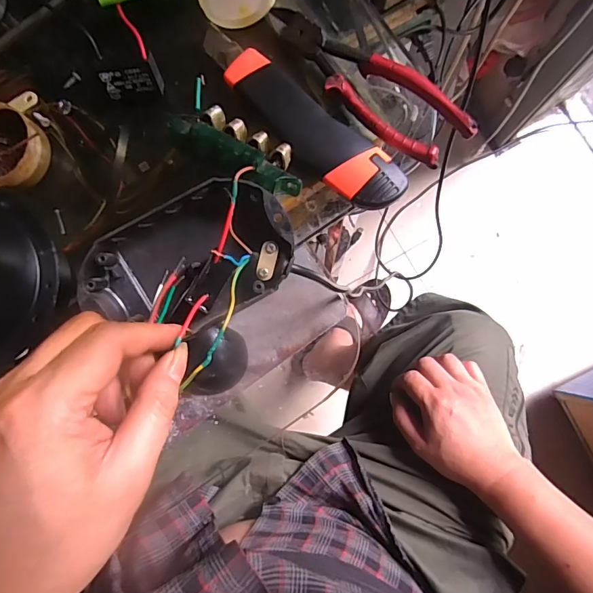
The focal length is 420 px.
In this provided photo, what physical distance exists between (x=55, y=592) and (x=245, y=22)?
340mm

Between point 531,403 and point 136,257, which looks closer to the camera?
point 136,257

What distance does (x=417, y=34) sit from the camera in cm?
49.0

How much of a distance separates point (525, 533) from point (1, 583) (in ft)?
1.366

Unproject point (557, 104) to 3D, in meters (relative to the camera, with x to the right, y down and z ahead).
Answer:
(0.752, -0.552, 1.207)

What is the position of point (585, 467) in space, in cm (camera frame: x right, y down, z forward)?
(73.2, 43.2, 105.2)

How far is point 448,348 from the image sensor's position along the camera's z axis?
522 millimetres

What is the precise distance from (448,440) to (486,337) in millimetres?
156

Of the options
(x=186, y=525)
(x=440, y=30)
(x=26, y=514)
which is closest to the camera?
(x=26, y=514)

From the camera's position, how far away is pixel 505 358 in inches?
20.49

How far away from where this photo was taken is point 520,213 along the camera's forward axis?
1.163 m

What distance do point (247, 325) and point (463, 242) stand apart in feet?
2.978

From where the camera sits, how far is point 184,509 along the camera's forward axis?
442 mm

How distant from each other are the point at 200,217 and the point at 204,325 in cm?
7.2

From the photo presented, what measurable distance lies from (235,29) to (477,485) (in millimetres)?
458

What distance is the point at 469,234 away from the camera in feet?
3.757

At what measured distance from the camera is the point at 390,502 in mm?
460

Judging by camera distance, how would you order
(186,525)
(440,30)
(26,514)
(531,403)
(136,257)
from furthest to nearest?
(531,403)
(440,30)
(186,525)
(136,257)
(26,514)

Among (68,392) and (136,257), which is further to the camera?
(136,257)

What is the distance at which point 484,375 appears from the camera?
494 mm

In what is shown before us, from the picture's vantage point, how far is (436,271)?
1141 mm

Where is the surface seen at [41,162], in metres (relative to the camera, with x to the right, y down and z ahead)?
(-0.176, -0.092, 0.295)
